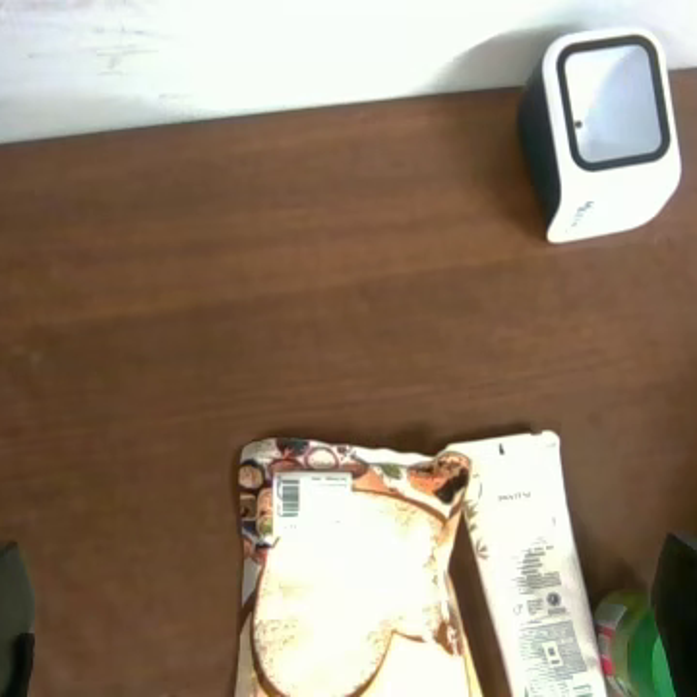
Question: How much further along its pointing direction must the tool tip go to reach the level of the packet at x=351, y=510 in millimetres? Return JSON.
Answer: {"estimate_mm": 239}

